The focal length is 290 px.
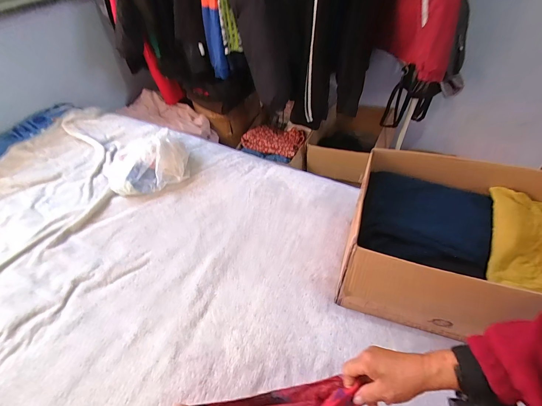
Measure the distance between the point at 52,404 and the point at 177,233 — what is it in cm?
42.0

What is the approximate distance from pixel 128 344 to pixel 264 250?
1.208 ft

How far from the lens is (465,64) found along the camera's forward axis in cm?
106.6

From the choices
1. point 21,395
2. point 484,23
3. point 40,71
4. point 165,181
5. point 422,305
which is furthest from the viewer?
point 40,71

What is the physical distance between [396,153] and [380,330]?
374mm

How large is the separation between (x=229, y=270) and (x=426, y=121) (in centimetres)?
115.8

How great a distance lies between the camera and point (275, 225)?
2.643ft

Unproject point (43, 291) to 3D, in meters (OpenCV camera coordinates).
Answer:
(-0.555, 0.217, 0.701)

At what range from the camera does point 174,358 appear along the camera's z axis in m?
0.587

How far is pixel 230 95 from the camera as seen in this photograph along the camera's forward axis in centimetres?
125.6

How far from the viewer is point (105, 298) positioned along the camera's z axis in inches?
26.63

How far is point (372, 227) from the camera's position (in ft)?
1.756

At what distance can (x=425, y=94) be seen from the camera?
1.122 metres

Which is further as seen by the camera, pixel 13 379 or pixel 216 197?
pixel 216 197

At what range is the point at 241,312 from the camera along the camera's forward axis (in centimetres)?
66.4

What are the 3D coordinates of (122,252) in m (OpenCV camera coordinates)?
(-0.393, 0.131, 0.759)

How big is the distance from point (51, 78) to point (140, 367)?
1.304 meters

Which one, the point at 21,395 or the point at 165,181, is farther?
the point at 165,181

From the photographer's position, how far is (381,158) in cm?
60.9

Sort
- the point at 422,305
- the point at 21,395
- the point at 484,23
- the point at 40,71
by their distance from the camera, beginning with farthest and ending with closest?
the point at 40,71
the point at 484,23
the point at 21,395
the point at 422,305

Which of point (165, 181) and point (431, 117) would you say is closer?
point (165, 181)

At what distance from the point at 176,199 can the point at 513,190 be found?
82.7 centimetres

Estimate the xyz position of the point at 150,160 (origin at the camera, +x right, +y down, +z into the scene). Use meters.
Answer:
(-0.372, -0.132, 0.884)
